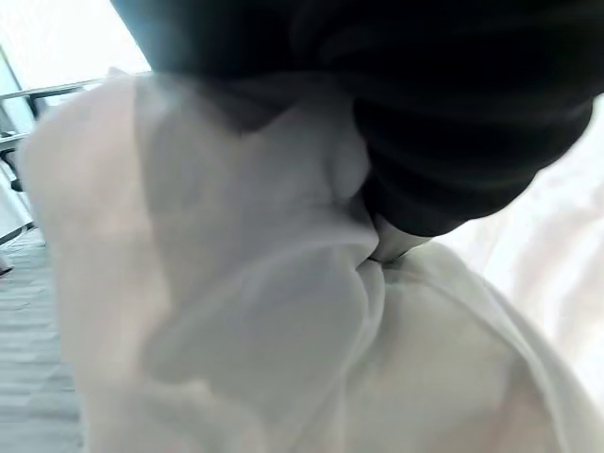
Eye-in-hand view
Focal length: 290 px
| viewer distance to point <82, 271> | 11.0 centimetres. |
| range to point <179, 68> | 8.3 centimetres. |
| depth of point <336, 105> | 7.3 centimetres. |
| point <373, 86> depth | 6.7 centimetres. |
